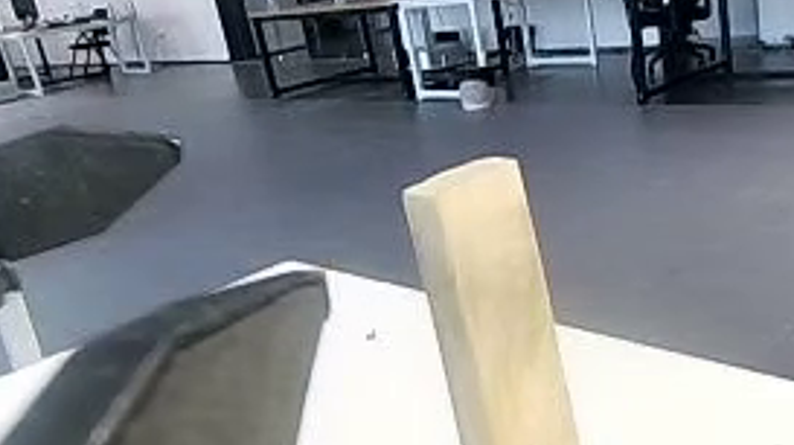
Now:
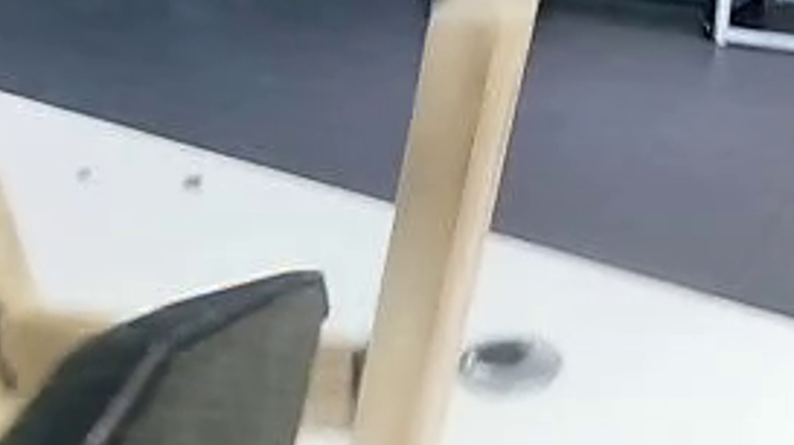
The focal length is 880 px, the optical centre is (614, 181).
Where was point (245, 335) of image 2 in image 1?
on the gripper
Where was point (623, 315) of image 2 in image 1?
out of view
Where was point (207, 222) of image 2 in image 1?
hidden
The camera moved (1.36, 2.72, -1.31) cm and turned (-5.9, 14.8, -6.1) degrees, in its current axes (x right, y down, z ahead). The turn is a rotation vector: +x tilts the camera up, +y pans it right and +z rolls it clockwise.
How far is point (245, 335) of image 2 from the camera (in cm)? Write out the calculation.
Same point in image 1: it moves with the camera, so can't triangulate
Depth by eye ≈ 8.2 cm
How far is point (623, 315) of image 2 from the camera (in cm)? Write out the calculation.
Same point in image 1: out of view, so can't triangulate
Depth by eye ≈ 49.5 cm
